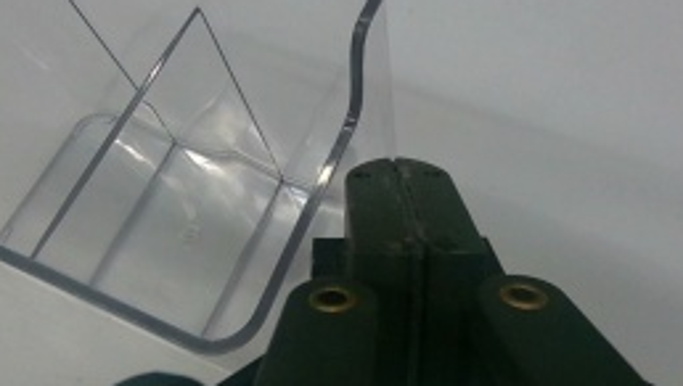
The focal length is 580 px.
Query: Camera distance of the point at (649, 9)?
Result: 7.7 inches.
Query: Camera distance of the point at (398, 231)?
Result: 3.2 inches.
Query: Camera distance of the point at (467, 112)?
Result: 7.4 inches.
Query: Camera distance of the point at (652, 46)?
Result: 7.4 inches.
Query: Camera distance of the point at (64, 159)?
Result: 7.9 inches.
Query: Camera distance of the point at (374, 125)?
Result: 7.5 inches.
